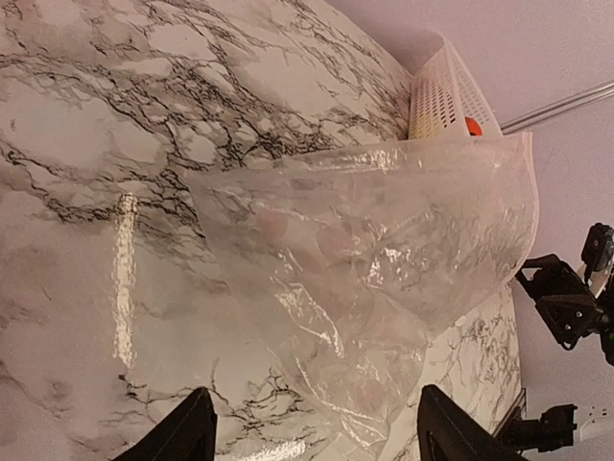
The gap from the gripper tips to the basket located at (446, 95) is around 41 cm.
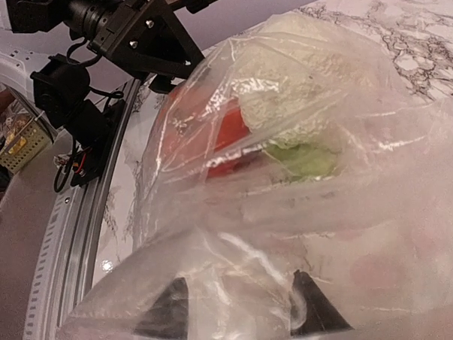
The gap from the gripper tips to the bag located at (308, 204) is around 9 cm.
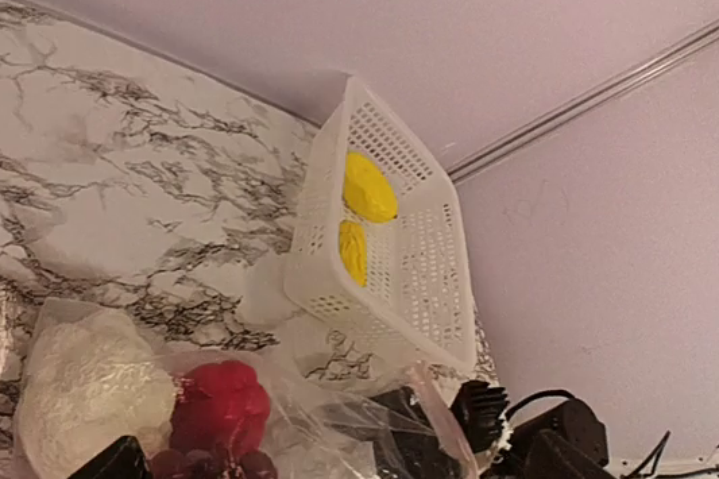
The gap from the gripper tips to the basket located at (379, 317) is around 31 cm.
